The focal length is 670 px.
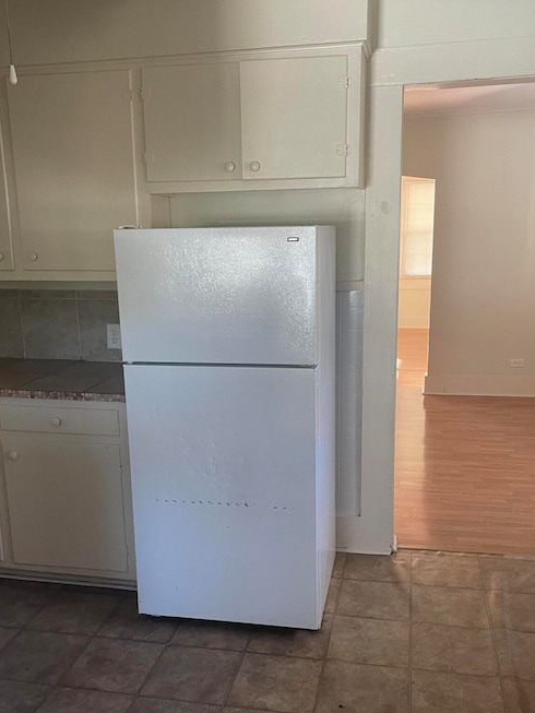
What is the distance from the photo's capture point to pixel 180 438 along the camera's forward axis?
90.2 inches

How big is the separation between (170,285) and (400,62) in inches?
50.6

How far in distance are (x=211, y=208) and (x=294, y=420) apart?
110cm

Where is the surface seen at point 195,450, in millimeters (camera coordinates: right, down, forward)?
(-246, 324, 2288)

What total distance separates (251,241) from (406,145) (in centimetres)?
401

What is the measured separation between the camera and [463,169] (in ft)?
18.2

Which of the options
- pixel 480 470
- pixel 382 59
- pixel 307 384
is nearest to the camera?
pixel 307 384

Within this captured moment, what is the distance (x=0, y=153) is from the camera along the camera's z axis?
2720 millimetres

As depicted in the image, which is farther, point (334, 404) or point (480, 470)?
point (480, 470)

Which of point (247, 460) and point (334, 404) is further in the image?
point (334, 404)

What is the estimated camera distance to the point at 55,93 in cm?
264

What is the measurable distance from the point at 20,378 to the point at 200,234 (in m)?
1.13

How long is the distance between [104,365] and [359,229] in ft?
4.18

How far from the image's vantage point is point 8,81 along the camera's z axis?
2670 mm

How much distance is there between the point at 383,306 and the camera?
2759 millimetres

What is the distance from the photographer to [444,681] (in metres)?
2.10

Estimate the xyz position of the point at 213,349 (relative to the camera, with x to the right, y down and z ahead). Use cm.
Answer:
(-18, -2, 222)

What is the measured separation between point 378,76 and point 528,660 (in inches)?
86.1

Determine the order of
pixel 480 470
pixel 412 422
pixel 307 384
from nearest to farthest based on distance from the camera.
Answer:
1. pixel 307 384
2. pixel 480 470
3. pixel 412 422

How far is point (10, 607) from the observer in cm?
261

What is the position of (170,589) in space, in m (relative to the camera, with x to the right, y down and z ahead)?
(-0.35, 0.85, 2.40)

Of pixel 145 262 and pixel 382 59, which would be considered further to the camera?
pixel 382 59

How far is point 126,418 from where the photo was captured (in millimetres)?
2519
